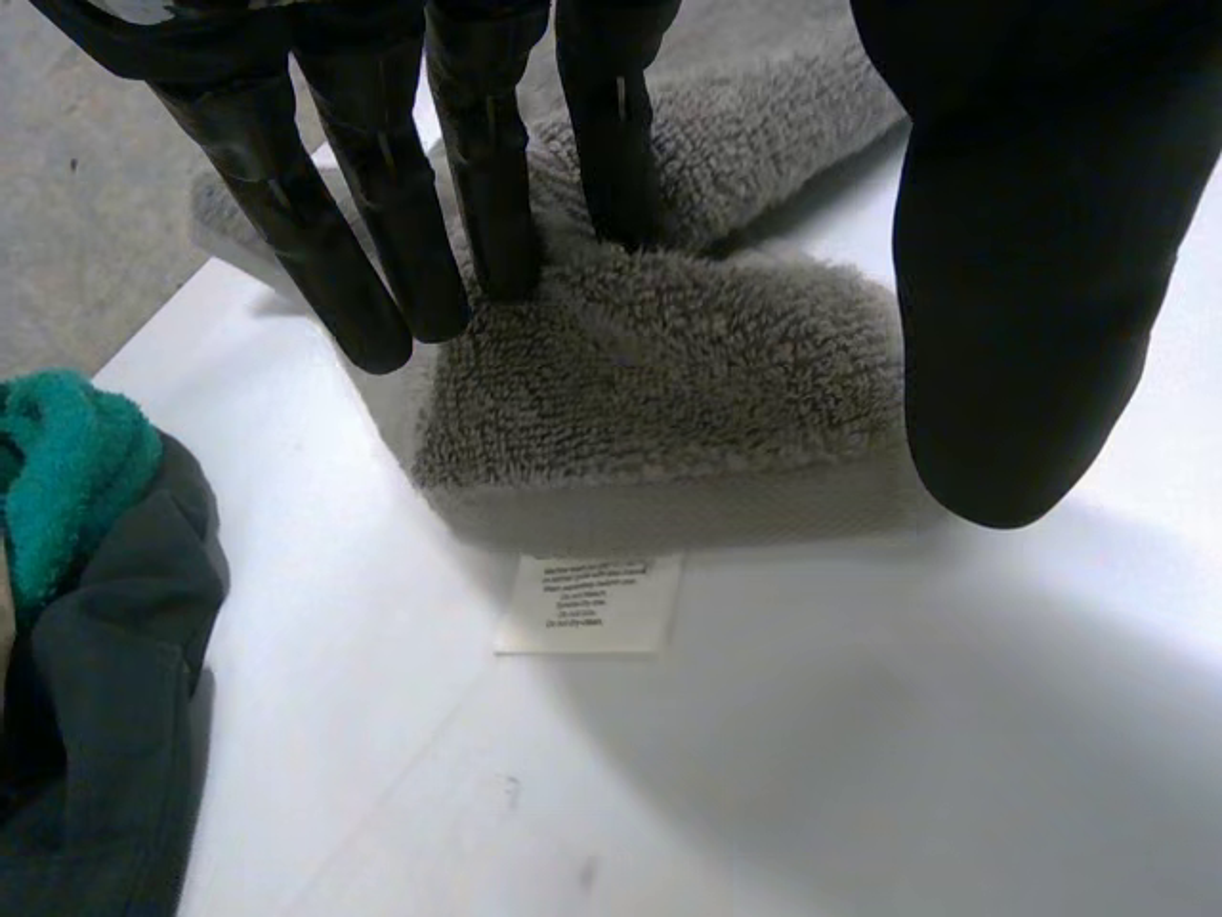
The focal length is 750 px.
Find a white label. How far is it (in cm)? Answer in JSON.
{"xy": [592, 600], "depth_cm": 17.2}
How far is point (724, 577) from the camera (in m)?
0.160
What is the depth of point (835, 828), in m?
0.125
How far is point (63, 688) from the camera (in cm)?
20.3
